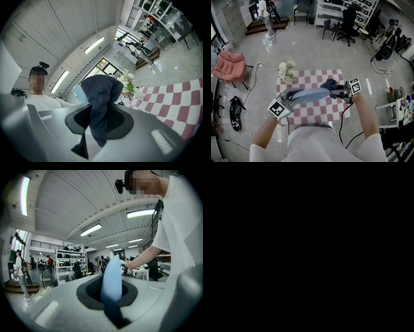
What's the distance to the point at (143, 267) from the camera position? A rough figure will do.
Somewhere near 1.5 meters.
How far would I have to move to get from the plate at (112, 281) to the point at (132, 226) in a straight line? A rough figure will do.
Somewhere around 3.4 meters.
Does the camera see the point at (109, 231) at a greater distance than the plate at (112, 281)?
yes
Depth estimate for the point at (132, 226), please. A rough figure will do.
The depth is 2.5 meters.
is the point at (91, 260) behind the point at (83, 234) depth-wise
yes
